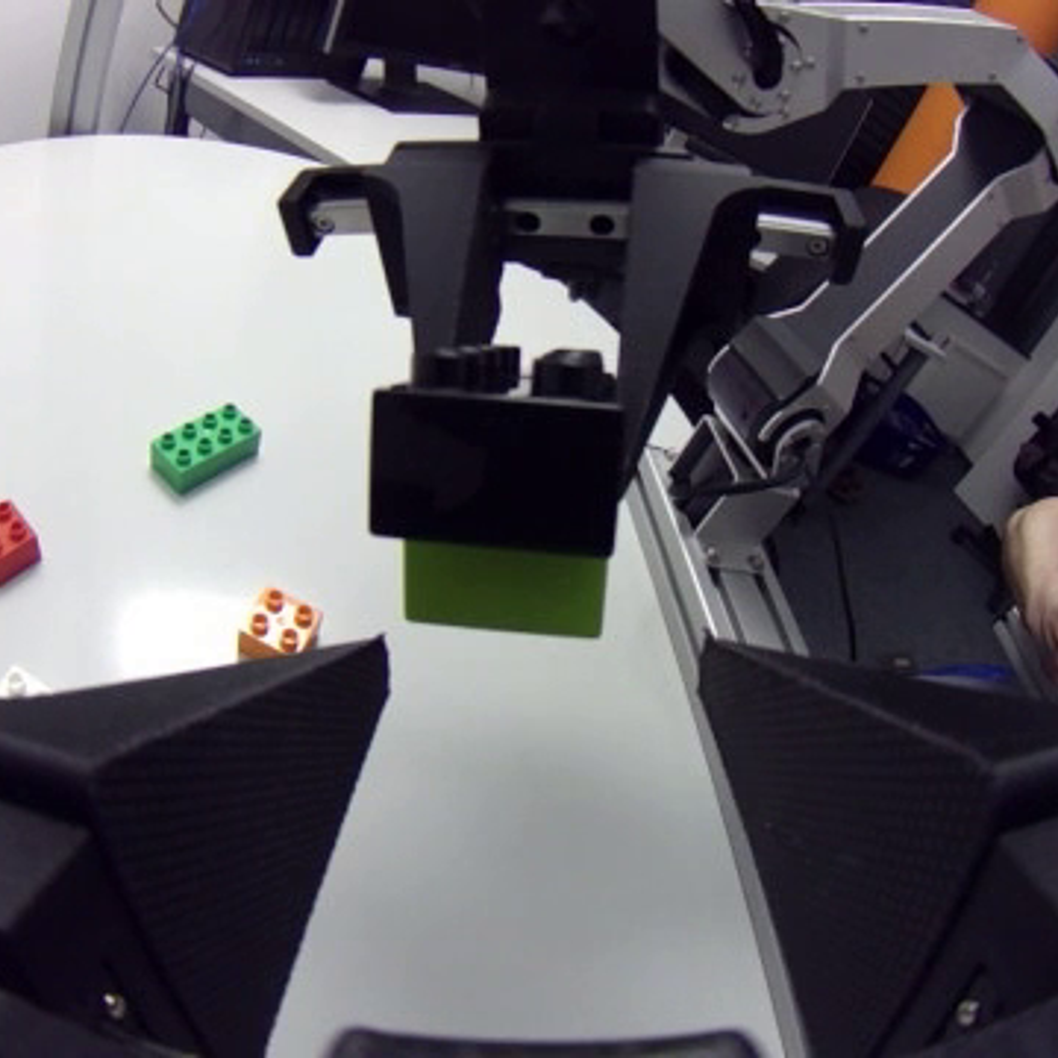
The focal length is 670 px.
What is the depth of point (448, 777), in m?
0.290
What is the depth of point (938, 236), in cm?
31.7
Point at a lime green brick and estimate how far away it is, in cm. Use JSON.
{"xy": [501, 589], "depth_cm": 9.4}
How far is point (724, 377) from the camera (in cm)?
40.7
